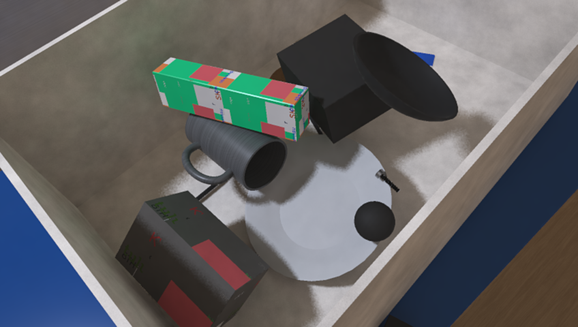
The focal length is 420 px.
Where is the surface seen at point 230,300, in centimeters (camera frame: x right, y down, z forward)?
(-5.5, 12.8, 39.3)

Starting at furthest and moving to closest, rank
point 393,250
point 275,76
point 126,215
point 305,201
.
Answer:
point 275,76 > point 126,215 > point 305,201 > point 393,250

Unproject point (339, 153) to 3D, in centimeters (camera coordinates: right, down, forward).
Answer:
(6.3, -1.2, 52.8)

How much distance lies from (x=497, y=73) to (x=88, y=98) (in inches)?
22.65

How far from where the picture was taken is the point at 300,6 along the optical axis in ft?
2.26

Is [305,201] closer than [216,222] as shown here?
No

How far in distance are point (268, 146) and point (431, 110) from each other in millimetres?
205

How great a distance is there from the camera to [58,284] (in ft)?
1.72

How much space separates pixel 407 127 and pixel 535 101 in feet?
0.78

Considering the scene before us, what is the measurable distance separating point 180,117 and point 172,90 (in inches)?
5.13

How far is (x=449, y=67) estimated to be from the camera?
2.161 ft

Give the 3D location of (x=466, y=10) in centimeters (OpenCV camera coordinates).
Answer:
(26.5, -22.8, 62.9)

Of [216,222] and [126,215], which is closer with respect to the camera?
[216,222]

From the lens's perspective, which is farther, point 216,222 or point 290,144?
point 290,144

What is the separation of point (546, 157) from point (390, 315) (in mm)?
312

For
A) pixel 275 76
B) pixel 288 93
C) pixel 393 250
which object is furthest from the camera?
pixel 275 76

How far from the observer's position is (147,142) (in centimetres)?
60.9

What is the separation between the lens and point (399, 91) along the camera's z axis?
440 millimetres

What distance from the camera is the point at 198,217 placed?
0.45m

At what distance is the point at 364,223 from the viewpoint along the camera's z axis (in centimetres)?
43.1

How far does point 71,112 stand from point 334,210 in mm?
331

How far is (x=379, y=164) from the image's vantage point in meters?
0.49

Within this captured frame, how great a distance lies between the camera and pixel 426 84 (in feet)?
1.53
